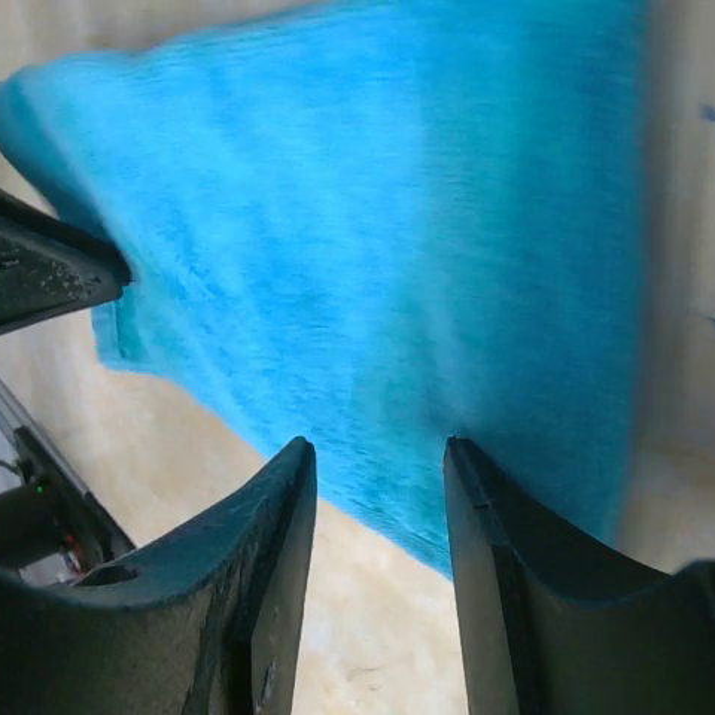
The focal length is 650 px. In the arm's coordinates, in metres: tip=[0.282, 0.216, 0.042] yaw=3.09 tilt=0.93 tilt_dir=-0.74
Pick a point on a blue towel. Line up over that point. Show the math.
Blue towel: pixel (350, 167)
Spot straight below the gripper: (428, 431)
Gap right in the image ≈ -0.023 m
Gap up in the image ≈ 0.061 m
Image right, in the arm's axes = (cos(yaw), sin(yaw)) = (cos(3.09), sin(3.09)) = (-0.999, 0.052)
Image up, in the arm's axes = (-sin(yaw), cos(yaw)) = (-0.052, -0.999)
Move = gap right · image right + gap up · image up = -0.023 · (-0.999, 0.052) + 0.061 · (-0.052, -0.999) = (0.020, -0.062) m
Target = tip + move = (0.282, 0.216) + (0.020, -0.062) = (0.302, 0.154) m
Distance to move = √(0.020² + (-0.062)²) = 0.065 m
Lined up before moving (within 0.02 m)? 0.065 ≥ 0.02, so no
